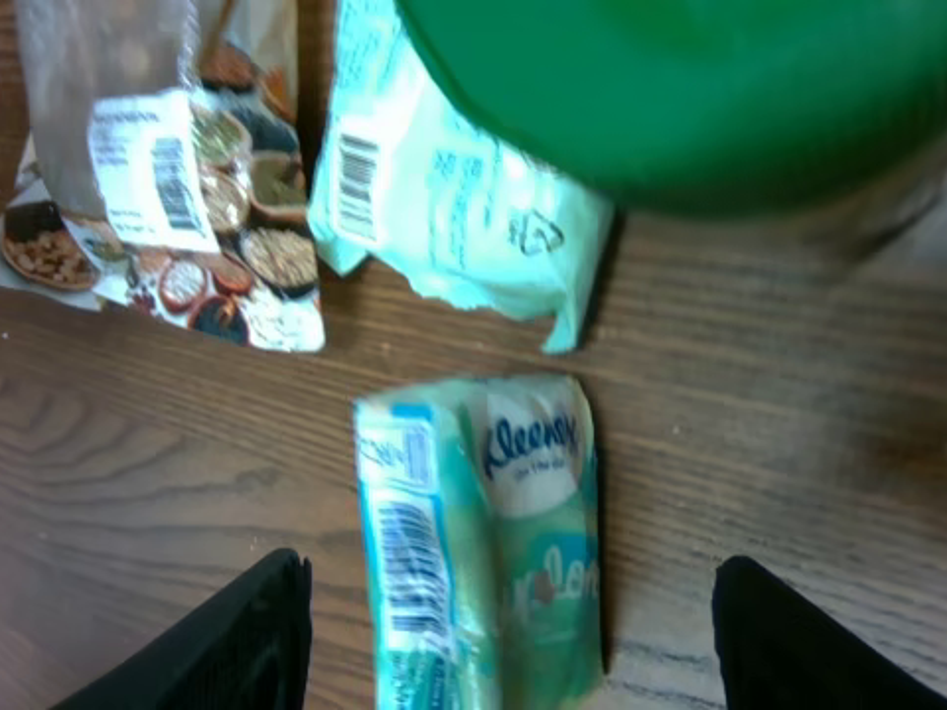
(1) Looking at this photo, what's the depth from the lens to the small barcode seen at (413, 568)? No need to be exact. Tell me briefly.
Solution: The depth is 114 mm.
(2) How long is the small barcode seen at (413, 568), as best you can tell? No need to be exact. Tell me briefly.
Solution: 28 mm end to end.
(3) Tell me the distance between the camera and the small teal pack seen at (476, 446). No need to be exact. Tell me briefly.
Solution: It's 113 mm away.
